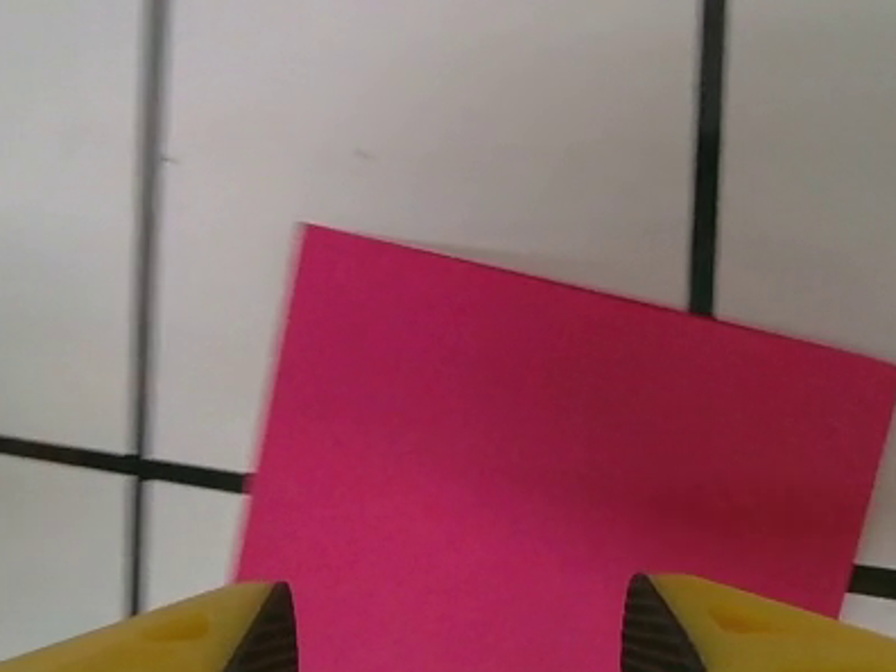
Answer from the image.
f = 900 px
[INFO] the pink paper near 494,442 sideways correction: right 6 millimetres
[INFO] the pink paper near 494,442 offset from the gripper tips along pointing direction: 46 millimetres
